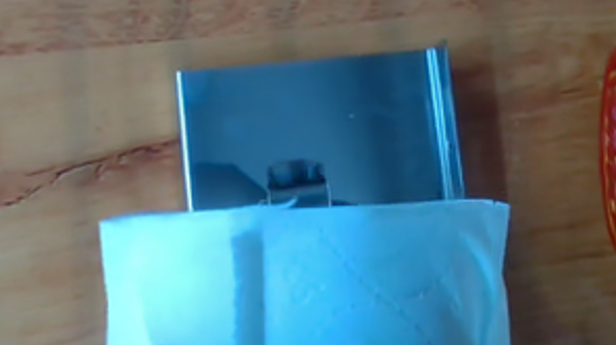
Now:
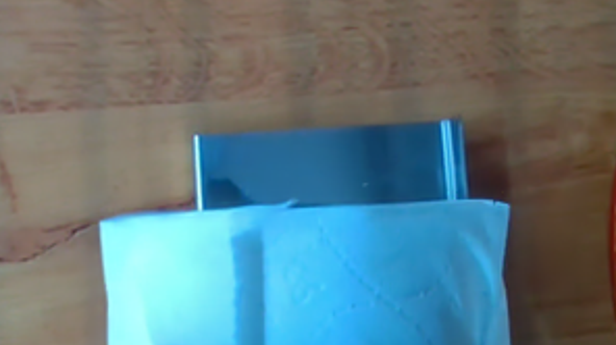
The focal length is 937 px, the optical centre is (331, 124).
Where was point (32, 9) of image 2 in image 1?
out of view
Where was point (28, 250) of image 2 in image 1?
[12, 195]
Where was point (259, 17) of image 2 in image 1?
out of view
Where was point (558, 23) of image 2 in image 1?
out of view
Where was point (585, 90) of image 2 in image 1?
[571, 13]
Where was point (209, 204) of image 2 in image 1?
[194, 141]
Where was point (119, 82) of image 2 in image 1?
[98, 22]
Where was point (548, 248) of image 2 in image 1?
[539, 174]
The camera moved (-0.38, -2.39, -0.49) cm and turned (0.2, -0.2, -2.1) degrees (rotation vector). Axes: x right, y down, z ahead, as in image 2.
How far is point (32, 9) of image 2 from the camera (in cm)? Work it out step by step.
Match in image 1: out of view, so can't triangulate
Estimated depth ≈ 35.9 cm
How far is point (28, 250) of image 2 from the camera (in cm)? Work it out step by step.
Match in image 1: (12, 195)
Lens distortion: small
With the camera's turn undone = (12, 195) rotated by (-0.2, 0.2, 2.1) degrees = (13, 187)
Parallax in y = 187 - 250 = -63 px
Pixels from centre = 187 - 124 = 63 px
Depth = (focal length × move down - pixels from centre × move ahead) / parallax = (937 × (-2.39) - 63 × (-0.49)) / (-63) = (-2239.43 - (-30.87)) / (-63) = -2208.56 / (-63) = 35.1 cm
